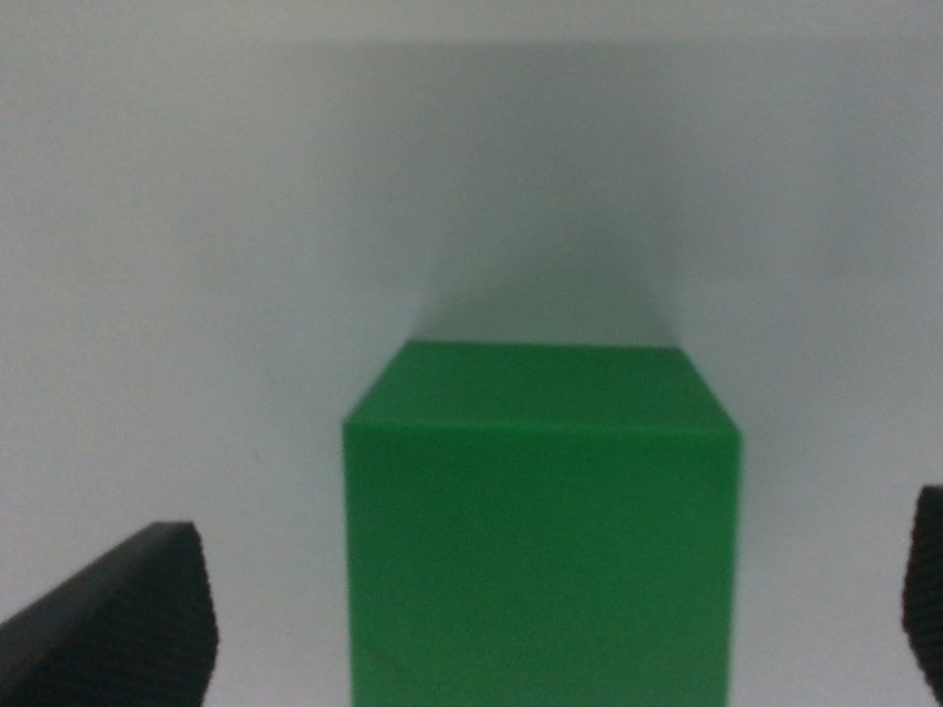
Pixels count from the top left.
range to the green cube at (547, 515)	0.125m
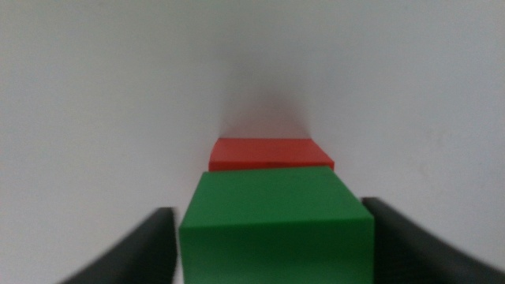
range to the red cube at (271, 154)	0.158m
